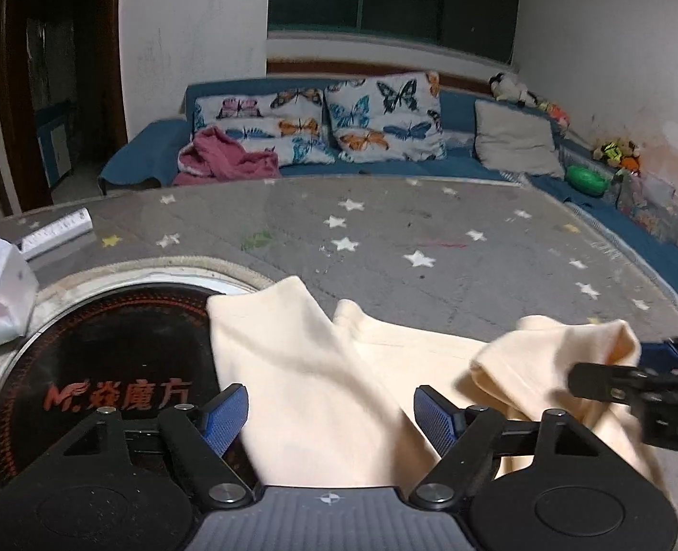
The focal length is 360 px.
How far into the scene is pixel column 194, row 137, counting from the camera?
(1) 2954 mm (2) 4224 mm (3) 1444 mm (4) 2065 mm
(3)
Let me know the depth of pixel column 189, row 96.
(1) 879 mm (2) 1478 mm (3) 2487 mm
(2)
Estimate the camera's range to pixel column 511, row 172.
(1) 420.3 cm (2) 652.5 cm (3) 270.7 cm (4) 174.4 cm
(4)
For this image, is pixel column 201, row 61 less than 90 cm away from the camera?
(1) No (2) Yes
(1)
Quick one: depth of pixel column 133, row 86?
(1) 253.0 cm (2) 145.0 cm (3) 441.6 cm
(2)
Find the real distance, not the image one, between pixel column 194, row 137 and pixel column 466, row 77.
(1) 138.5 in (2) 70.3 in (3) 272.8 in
(2)
